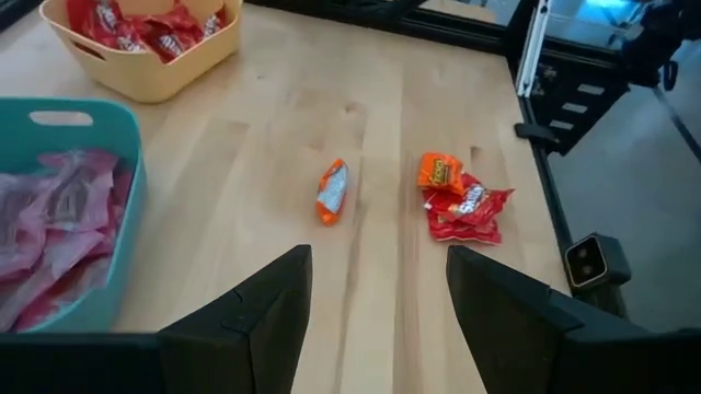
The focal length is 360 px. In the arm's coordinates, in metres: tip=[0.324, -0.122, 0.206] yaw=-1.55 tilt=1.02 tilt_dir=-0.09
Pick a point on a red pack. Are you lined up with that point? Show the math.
Red pack: at (469, 210)
Where the gripper would land if it went straight down: (319, 392)
Gap right in the image ≈ 0.147 m
Gap up in the image ≈ 0.173 m
Image right, in the arm's axes = (cos(yaw), sin(yaw)) = (cos(-1.55), sin(-1.55)) = (0.021, -1.000)
Image up, in the arm's axes = (-sin(yaw), cos(yaw)) = (1.000, 0.021)
Move = gap right × image right + gap up × image up = 0.147 × (0.021, -1.000) + 0.173 × (1.000, 0.021) = (0.176, -0.143) m
Goal = tip + move = (0.324, -0.122) + (0.176, -0.143) = (0.500, -0.265) m
Length of the move = √(0.176² + (-0.143)²) = 0.227 m
Lined up (within 0.02 m)? 0.227 ≥ 0.02, so no
